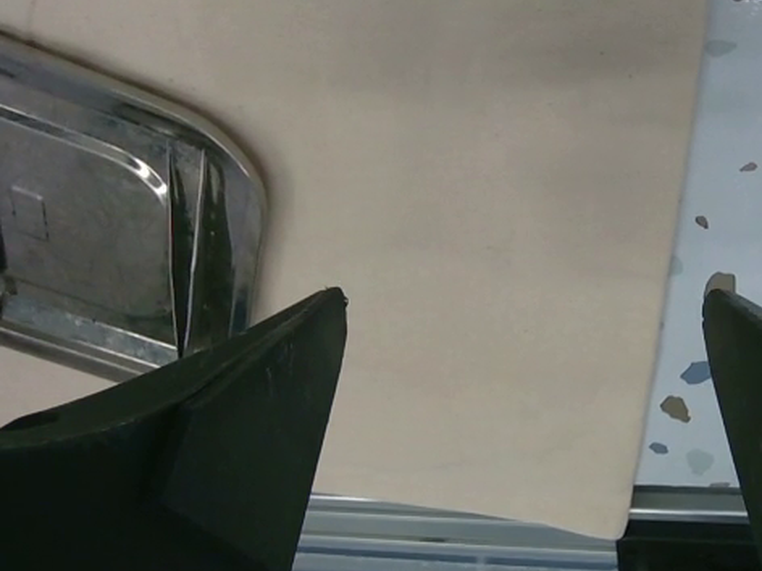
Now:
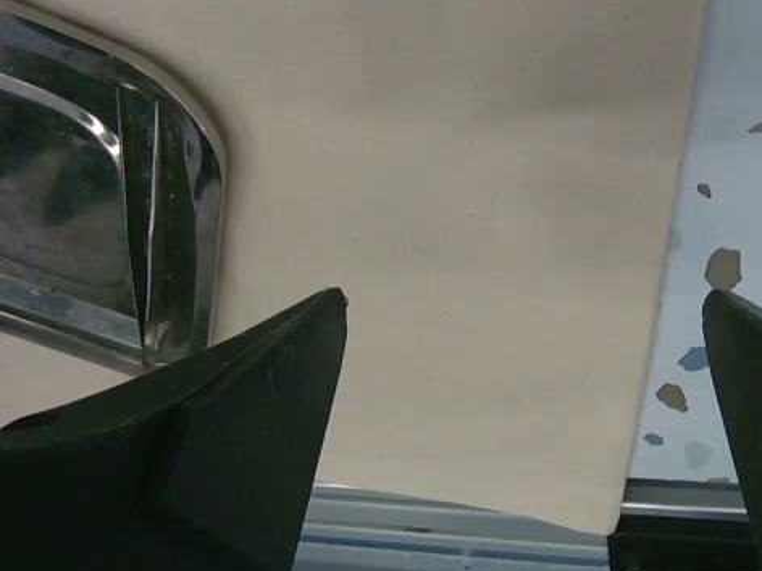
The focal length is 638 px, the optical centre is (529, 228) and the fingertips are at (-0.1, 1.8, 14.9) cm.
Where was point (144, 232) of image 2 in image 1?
[187, 266]
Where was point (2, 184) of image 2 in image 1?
[57, 226]
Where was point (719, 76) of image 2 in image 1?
[713, 121]
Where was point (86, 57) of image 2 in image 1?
[137, 111]
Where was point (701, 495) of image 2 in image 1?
[704, 500]
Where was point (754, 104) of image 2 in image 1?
[745, 145]
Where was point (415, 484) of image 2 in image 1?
[434, 495]
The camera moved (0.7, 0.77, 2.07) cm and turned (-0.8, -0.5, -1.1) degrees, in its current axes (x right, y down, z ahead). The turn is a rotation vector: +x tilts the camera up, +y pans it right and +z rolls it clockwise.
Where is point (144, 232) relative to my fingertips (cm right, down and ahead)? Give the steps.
Same point in image 1: (187, 266)
Lens distortion: small
With the camera's turn undone = (187, 266) rotated by (0.8, 0.5, 1.1) degrees = (194, 250)
Parallax in x = 194 − 144 = 50 px
Pixels from centre = 194 − 529 = -335 px
Depth = (focal length × move right − pixels from centre × move ahead) / parallax = (638 × 0.7 − (-335) × 2.07) / 50 = (446.6 − (-693.45)) / 50 = 1140.05 / 50 = 22.8 cm
Right of the camera = (x − centre x) × depth / focal length = (144 − 529) × 22.8 / 638 = -13.8 cm
Down from the camera = (y − centre y) × depth / focal length = (232 − 228) × 22.8 / 638 = 0.1 cm
From the fingertips = (right, down, depth) − fingertips = (-13.8, 0.1, 22.8) − (-0.1, 1.8, 14.9) = (-13.7, -1.7, 7.9) cm
Would the fingertips close on that exact spot? no
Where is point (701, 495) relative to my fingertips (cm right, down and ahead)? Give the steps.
Same point in image 1: (704, 500)
Lens distortion: small
With the camera's turn undone = (704, 500) rotated by (0.8, 0.5, 1.1) degrees = (704, 494)
Parallax in x = 704 − 701 = 3 px, too small to triangulate
Depth ≈ 30.5 cm
Right of the camera ≈ 8.3 cm
Down from the camera ≈ 13.0 cm
From the fingertips = (right, down, depth) − fingertips = (8.3, 13.0, 30.5) − (-0.1, 1.8, 14.9) = (8.4, 11.2, 15.6) cm
Would the fingertips close on that exact spot? no
